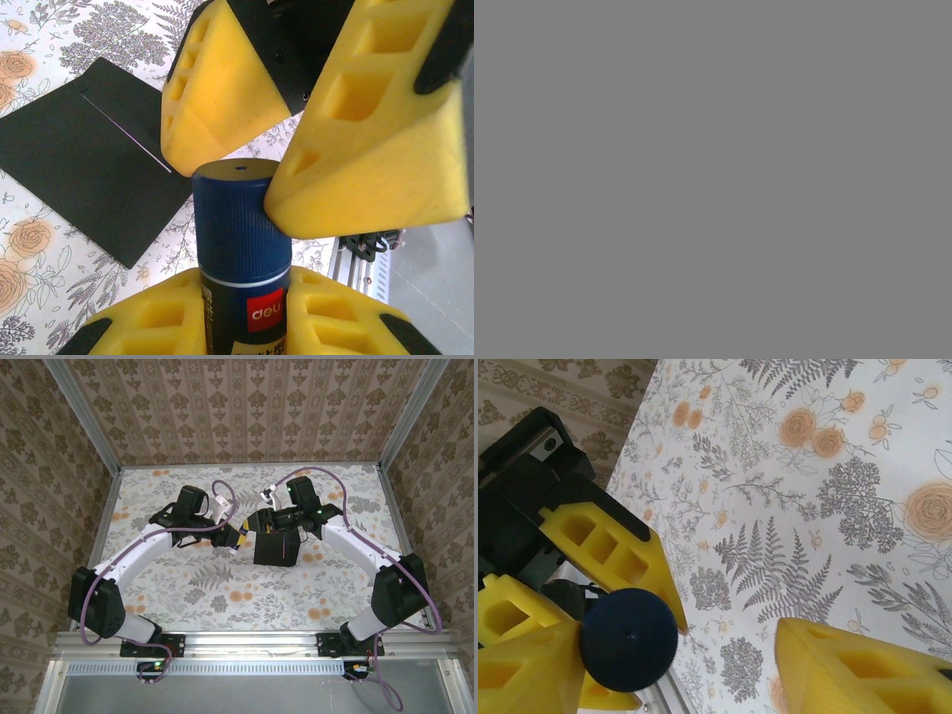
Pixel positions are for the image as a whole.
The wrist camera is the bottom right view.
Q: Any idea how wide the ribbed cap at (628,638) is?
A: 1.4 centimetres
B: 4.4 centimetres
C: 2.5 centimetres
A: C
